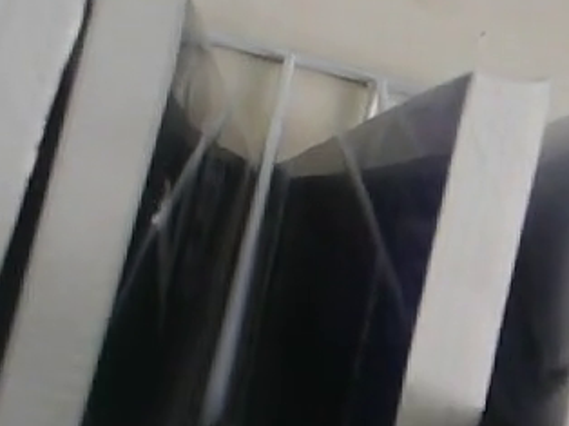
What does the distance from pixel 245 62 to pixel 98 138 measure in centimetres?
21.6

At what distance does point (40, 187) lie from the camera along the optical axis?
0.390 feet

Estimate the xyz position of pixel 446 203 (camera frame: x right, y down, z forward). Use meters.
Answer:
(0.022, -0.001, 0.121)

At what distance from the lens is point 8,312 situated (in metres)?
0.119

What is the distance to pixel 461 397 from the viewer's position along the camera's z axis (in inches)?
4.67

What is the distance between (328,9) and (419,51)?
0.121 feet

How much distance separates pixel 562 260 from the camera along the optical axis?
130mm

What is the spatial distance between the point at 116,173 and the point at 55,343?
2.3 centimetres

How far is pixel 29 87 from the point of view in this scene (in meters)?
0.117

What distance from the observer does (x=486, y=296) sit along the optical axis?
0.393 feet

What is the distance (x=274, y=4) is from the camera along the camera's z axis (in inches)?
13.03

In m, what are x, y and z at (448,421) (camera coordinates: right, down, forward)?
(0.022, 0.028, 0.118)

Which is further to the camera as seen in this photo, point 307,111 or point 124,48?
point 307,111

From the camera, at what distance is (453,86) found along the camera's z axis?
13.0cm

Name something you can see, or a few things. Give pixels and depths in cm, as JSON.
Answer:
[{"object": "blue book", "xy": [455, 316], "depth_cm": 11.9}]

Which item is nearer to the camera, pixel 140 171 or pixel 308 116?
pixel 140 171
